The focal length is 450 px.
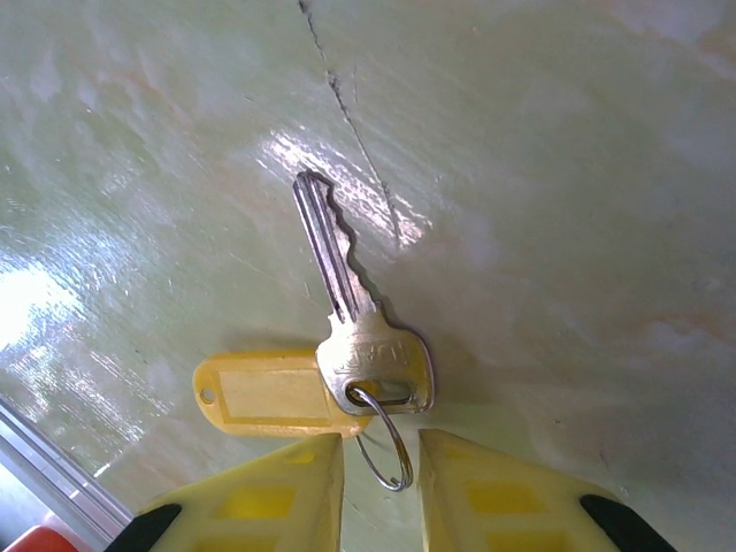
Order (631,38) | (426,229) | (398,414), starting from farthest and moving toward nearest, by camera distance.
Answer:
(398,414) > (426,229) > (631,38)

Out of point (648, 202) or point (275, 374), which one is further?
point (275, 374)

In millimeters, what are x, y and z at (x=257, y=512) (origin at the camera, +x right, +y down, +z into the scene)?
(-19, 39, 74)

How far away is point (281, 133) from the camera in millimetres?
83

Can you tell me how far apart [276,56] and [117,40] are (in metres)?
0.04

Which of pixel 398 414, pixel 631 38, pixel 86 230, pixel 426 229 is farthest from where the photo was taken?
pixel 86 230

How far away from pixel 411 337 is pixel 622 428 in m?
0.04

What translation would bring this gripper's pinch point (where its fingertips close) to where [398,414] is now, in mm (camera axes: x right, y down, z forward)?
(4, -5, 8)

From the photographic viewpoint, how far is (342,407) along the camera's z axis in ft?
0.33

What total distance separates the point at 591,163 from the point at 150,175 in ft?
0.30

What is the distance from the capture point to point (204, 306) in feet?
0.38

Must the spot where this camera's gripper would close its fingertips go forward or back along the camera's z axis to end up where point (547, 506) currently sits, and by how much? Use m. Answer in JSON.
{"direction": "back", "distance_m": 0.031}

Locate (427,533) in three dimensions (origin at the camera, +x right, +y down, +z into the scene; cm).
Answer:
(1.0, 4.8, 8.3)

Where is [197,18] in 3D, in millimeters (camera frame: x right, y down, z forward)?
(-32, -47, 80)

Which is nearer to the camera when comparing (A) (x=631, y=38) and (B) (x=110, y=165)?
(A) (x=631, y=38)

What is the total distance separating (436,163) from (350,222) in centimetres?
2.1

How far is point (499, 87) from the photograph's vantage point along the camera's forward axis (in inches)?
2.50

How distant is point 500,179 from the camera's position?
0.07 meters

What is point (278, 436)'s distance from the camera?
115mm

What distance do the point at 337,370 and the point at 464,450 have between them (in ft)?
0.10

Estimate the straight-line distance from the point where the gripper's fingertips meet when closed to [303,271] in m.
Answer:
0.04

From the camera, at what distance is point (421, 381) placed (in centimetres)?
9.0

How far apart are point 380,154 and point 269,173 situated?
2.5 cm

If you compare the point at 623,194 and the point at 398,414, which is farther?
the point at 398,414

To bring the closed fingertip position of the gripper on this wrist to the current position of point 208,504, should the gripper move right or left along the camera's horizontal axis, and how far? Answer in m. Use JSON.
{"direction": "left", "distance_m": 0.025}

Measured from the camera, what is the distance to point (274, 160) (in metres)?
0.09

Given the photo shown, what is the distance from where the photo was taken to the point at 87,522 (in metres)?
0.25
